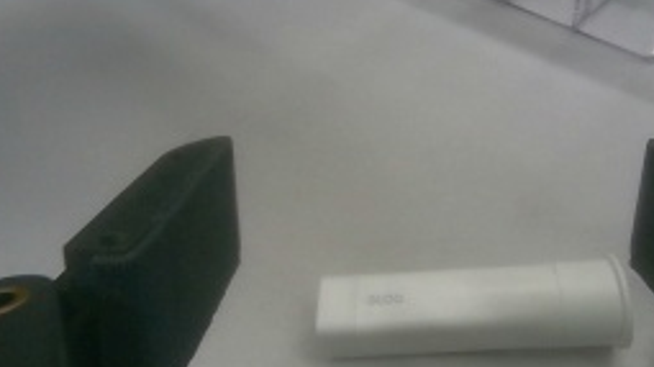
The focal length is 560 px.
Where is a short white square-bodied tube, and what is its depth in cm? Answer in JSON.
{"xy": [552, 304], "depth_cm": 15.4}
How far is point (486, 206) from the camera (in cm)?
20.8
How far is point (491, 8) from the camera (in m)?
0.296
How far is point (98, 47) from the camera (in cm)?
30.9
